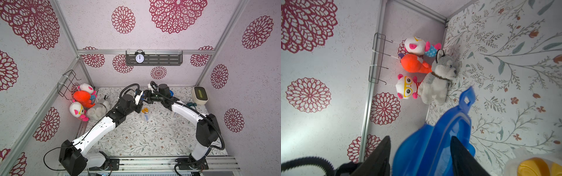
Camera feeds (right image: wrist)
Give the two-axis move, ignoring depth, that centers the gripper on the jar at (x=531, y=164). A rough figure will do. 0.14 m right, 0.05 m down
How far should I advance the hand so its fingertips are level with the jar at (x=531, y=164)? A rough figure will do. 0.01 m
